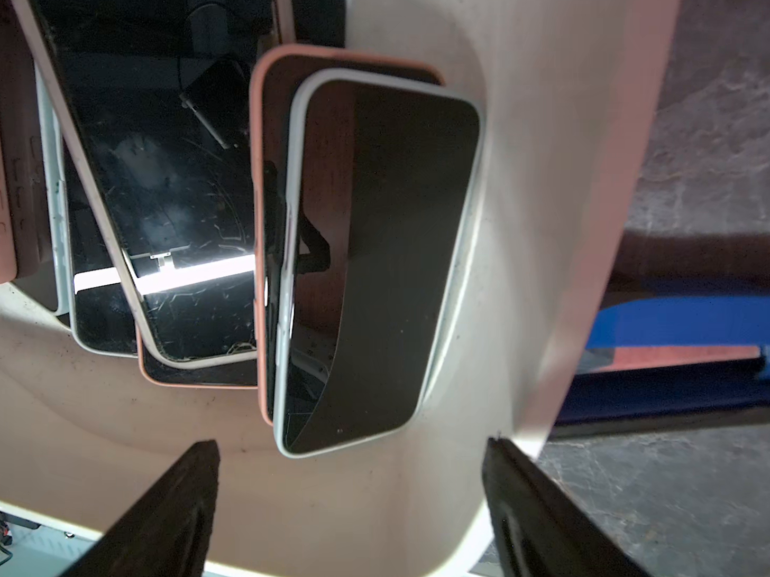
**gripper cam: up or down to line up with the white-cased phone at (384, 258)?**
up

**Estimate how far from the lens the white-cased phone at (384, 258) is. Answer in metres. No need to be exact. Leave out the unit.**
0.15

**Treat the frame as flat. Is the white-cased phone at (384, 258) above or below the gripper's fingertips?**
above

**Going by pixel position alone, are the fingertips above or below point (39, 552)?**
above

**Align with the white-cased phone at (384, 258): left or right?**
right

